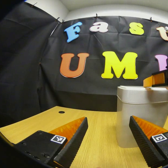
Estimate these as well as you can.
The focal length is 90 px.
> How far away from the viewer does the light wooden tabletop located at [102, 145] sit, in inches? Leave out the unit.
11.3
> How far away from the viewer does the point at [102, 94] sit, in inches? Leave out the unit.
30.5
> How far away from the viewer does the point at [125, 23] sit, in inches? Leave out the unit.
28.3
